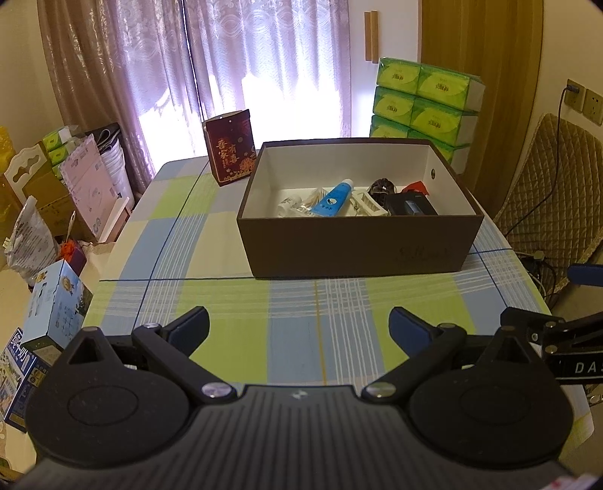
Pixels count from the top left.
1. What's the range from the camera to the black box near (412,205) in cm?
46.5 cm
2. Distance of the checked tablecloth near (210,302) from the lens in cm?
41.0 cm
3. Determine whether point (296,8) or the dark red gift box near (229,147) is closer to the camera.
The dark red gift box near (229,147)
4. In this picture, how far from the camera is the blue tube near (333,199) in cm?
51.6 cm
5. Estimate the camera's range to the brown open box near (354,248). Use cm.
38.0 cm
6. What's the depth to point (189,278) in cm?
44.7 cm
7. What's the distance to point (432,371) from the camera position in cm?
6.8 cm
